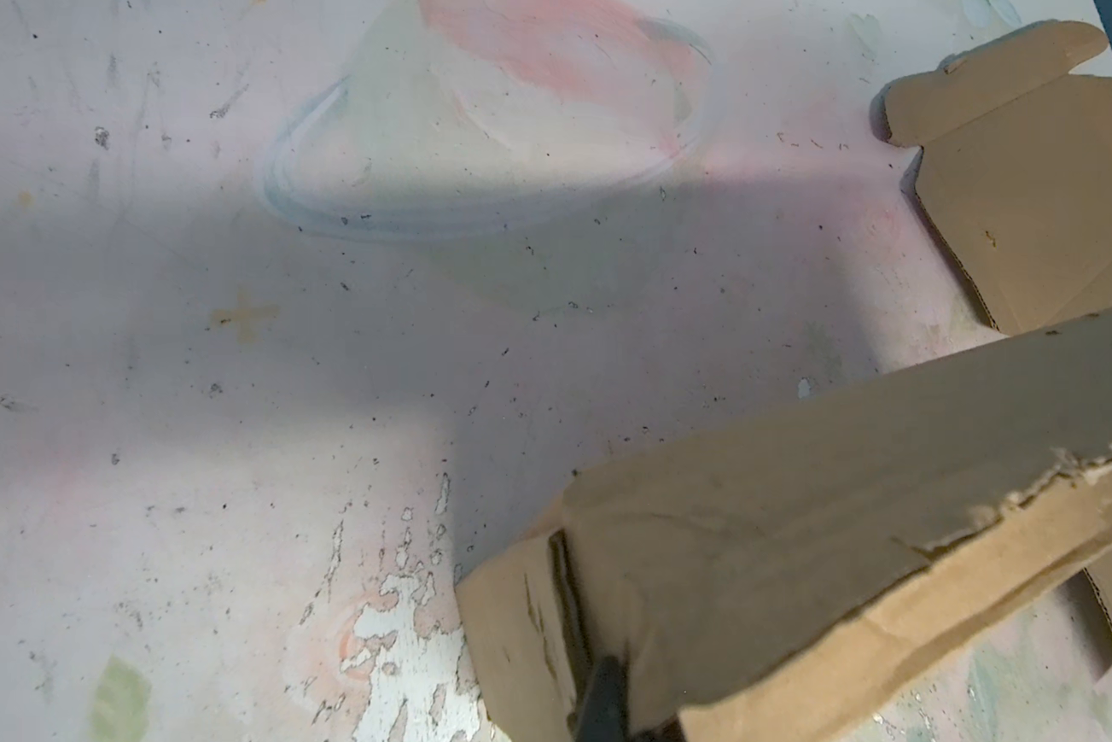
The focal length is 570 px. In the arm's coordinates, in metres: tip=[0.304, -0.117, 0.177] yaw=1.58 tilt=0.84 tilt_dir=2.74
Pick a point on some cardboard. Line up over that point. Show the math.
Cardboard: pixel (1017, 441)
Where the gripper would land: (582, 661)
Error right in the picture ≈ 0.086 m
Error up in the picture ≈ 0.038 m
Picture right, in the arm's axes = (cos(yaw), sin(yaw)) = (cos(1.58), sin(1.58)) = (-0.009, 1.000)
Picture up, in the arm's axes = (-sin(yaw), cos(yaw)) = (-1.000, -0.009)
Move = error right × picture right + error up × picture up = 0.086 × (-0.009, 1.000) + 0.038 × (-1.000, -0.009) = (-0.039, 0.086) m
Target = tip + move = (0.304, -0.117) + (-0.039, 0.086) = (0.265, -0.031) m
Length of the move = √((-0.039)² + 0.086²) = 0.094 m
Already lined up (within 0.02 m)? 0.094 ≥ 0.02, so no
